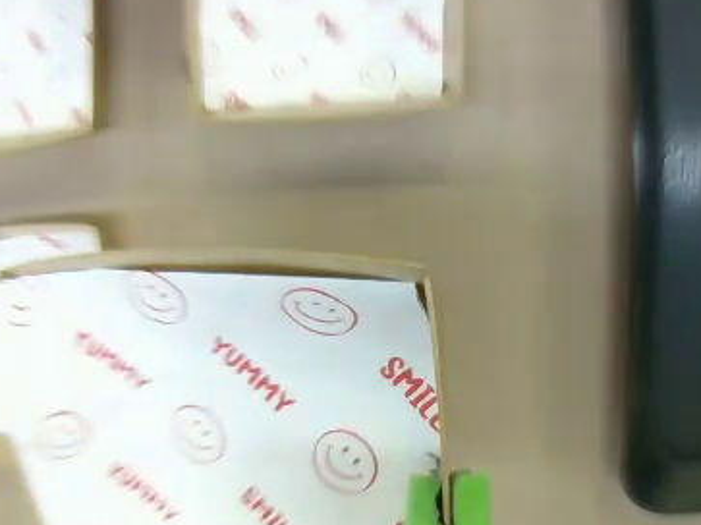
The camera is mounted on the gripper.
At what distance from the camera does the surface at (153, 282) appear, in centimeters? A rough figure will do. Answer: Approximately 16 cm.
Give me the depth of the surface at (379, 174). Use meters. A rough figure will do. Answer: Roughly 0.36 m from the viewpoint.
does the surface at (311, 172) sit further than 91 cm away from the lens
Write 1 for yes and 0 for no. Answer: 0
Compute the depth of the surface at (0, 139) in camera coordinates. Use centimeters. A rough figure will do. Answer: The camera is 38 cm from the surface at (0, 139).
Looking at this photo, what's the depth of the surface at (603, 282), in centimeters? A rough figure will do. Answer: 35 cm or so.
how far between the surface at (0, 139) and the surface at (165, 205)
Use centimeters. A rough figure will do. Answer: About 12 cm apart.
